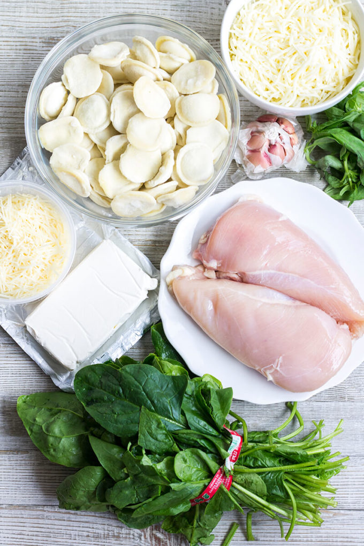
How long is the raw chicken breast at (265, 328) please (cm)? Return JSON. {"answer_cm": 18.2}
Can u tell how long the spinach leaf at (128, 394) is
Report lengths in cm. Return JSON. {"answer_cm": 9.4}
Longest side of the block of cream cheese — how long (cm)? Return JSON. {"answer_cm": 12.0}
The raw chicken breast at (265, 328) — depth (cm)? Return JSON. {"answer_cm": 67.5}
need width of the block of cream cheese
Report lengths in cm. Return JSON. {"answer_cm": 6.9}
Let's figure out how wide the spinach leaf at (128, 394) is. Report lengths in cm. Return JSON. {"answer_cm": 6.2}
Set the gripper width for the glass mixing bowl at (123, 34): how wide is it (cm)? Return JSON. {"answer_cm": 19.7}
